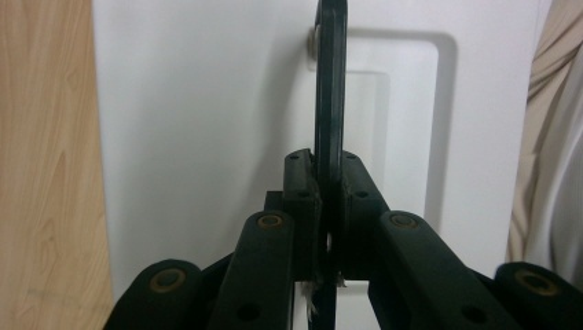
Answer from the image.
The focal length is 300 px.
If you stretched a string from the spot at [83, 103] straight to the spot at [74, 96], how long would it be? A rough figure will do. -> approx. 1 centimeter
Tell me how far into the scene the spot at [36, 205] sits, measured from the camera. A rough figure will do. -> approx. 31 centimeters
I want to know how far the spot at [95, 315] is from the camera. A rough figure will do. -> approx. 32 centimeters
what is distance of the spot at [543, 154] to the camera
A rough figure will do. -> approx. 32 centimeters
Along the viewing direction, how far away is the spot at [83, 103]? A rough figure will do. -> approx. 30 centimeters
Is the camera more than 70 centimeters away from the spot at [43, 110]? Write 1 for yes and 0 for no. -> 0
